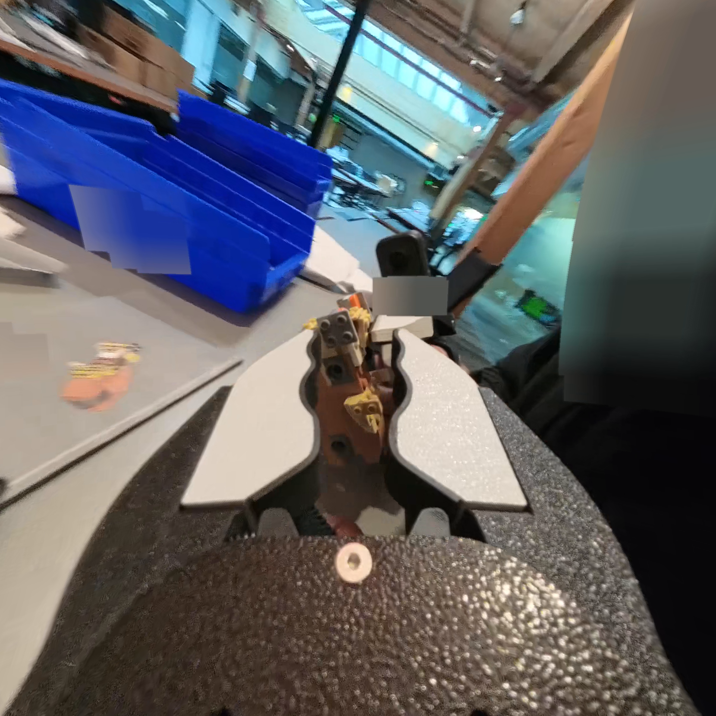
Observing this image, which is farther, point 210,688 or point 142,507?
point 142,507

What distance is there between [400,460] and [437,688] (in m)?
0.037

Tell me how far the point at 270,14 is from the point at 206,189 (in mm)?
6950

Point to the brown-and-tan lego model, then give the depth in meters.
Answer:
(348, 403), 0.151 meters

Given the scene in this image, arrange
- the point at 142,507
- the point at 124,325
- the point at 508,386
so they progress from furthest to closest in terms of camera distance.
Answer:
1. the point at 508,386
2. the point at 124,325
3. the point at 142,507

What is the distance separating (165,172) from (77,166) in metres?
0.201

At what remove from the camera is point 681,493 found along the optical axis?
0.193m

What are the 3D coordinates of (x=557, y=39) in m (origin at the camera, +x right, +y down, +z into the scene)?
(2.354, -3.763, 3.548)

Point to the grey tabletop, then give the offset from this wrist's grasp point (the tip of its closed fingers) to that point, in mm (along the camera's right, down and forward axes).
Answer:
(162, 337), offset (-175, -8, 127)

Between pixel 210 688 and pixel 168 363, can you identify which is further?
pixel 168 363

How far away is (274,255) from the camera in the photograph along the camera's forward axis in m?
0.509

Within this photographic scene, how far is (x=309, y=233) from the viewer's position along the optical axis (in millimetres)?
491

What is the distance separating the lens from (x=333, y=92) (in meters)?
1.255

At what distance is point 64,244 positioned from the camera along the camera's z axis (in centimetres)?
30.6

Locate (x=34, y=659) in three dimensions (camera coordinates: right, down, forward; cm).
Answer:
(-12.4, 11.5, 11.5)

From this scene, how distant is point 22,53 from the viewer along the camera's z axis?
1.138 meters

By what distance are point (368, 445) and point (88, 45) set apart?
9.567 feet

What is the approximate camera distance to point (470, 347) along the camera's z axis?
3.426 metres

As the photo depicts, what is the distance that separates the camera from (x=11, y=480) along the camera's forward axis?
0.147 m
